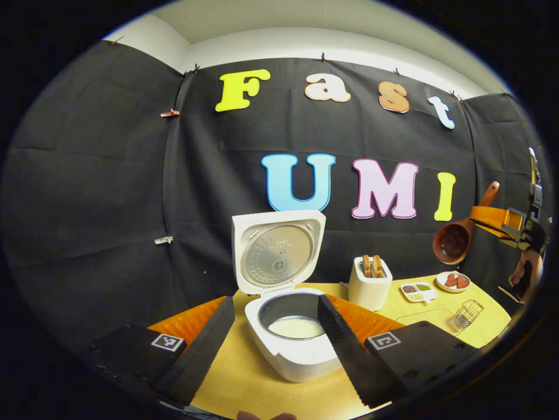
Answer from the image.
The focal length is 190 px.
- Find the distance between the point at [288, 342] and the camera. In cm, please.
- 30.0cm
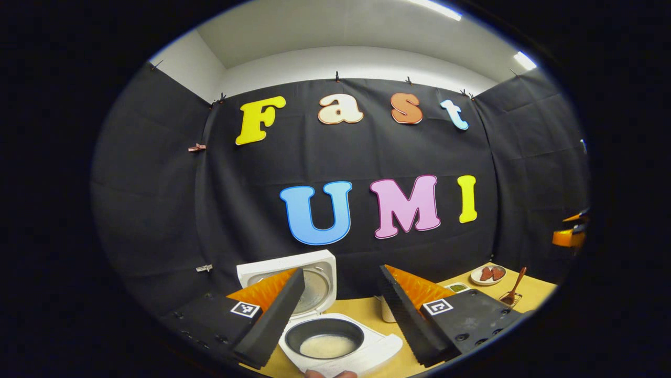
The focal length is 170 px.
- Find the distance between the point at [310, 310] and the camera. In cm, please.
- 36.8cm
